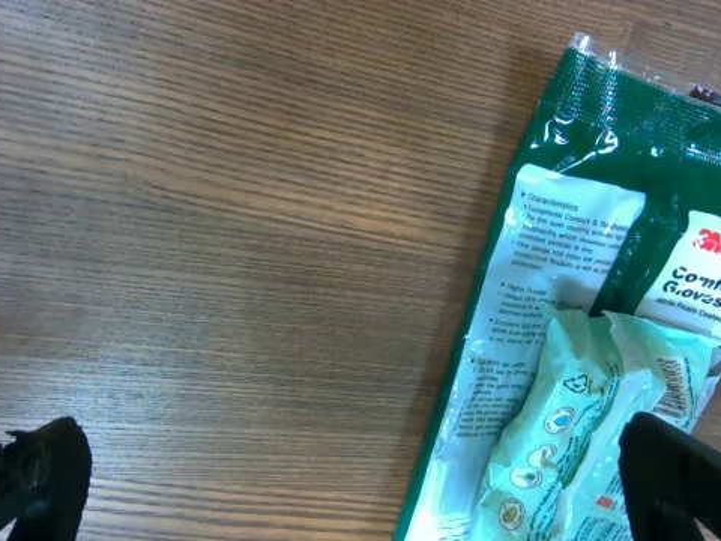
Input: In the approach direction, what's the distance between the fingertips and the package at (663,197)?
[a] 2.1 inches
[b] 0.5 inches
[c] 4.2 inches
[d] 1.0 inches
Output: c
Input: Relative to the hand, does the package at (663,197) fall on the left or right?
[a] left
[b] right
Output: b
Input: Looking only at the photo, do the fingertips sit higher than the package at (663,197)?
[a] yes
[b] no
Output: b
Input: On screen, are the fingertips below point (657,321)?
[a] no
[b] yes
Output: b
